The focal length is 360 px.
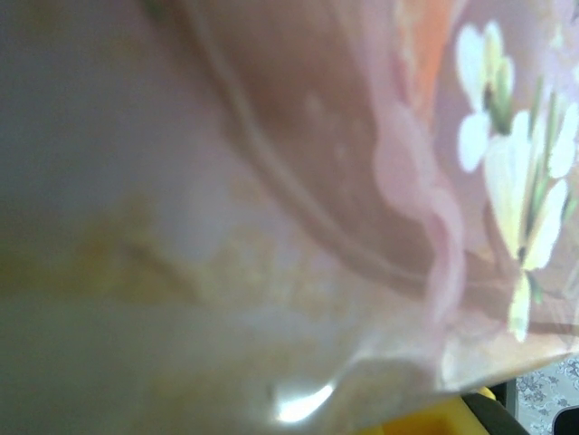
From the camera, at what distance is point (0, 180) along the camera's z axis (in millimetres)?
70

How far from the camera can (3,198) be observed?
70mm
